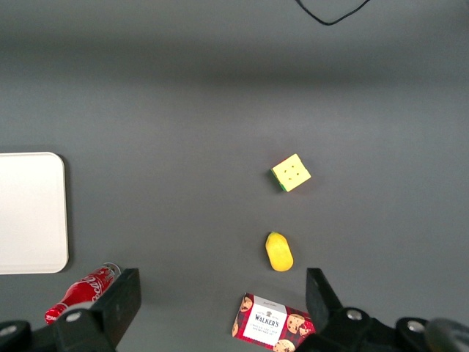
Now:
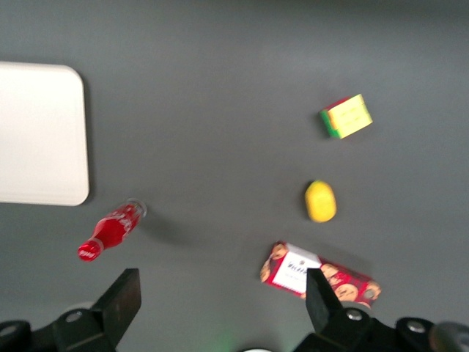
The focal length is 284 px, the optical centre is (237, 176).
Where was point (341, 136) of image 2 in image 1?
[287, 189]
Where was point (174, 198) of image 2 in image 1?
[145, 259]
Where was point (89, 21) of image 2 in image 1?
[70, 114]
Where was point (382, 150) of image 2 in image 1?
[331, 199]
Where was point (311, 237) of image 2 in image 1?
[278, 287]
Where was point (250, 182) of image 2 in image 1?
[213, 238]
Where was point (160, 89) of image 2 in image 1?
[129, 163]
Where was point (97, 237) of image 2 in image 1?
[65, 301]
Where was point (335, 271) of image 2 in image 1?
[302, 321]
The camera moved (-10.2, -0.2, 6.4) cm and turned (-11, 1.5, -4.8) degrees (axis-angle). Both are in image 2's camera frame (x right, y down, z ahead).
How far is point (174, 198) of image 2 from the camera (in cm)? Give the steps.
Match in image 1: (145, 259)
Lens distortion: small
Without the rotation = (145, 259) rotated by (11, -1.5, 4.8) degrees = (136, 195)
Shift in x = 136 - 174 = -38 px
Pixels from centre = 136 - 237 = -101 px
Depth = (focal length * move right - pixels from centre * move ahead) / shift = (284 * (-10.2) - (-101) * 6.4) / (-38) = (-2896.8 - (-646.4)) / (-38) = -2250.4 / (-38) = 59.2 cm
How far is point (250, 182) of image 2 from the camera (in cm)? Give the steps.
Match in image 1: (213, 238)
Lens distortion: small
Without the rotation = (213, 238) rotated by (11, -1.5, 4.8) degrees = (203, 180)
Shift in x = 203 - 250 = -47 px
Pixels from centre = 203 - 237 = -34 px
Depth = (focal length * move right - pixels from centre * move ahead) / shift = (284 * (-10.2) - (-34) * 6.4) / (-47) = (-2896.8 - (-217.6)) / (-47) = -2679.2 / (-47) = 57.0 cm
